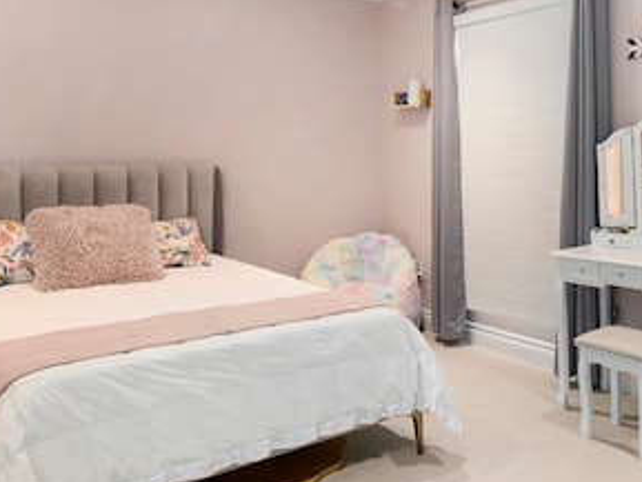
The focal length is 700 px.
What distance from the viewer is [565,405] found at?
3.42m

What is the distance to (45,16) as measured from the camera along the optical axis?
4.21 meters

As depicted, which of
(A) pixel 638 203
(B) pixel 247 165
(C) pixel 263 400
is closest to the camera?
(C) pixel 263 400

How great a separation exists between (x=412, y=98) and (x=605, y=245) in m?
1.93

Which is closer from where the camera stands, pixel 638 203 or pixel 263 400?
pixel 263 400

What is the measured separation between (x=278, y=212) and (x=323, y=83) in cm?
98

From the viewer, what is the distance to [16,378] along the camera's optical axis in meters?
2.32

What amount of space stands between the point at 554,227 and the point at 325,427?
191 centimetres

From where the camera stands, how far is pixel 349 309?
287cm

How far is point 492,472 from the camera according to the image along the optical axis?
111 inches

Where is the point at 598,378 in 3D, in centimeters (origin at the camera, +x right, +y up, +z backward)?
(147, -74, -358)

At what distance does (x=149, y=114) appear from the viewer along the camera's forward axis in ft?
14.9

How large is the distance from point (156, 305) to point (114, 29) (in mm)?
2026

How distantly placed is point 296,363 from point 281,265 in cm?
244

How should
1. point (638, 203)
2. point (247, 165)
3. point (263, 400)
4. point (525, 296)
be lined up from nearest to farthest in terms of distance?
point (263, 400)
point (638, 203)
point (525, 296)
point (247, 165)

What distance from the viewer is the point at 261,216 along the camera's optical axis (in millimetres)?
4973

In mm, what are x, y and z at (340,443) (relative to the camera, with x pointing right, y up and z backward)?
(110, -877, -3210)

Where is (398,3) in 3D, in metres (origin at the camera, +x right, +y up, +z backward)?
(0.57, 1.76, -5.07)

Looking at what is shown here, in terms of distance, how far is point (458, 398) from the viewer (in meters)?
3.68

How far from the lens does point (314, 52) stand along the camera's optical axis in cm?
504

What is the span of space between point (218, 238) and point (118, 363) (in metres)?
2.33

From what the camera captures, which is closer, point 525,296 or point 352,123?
point 525,296

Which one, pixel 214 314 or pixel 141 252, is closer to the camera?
pixel 214 314
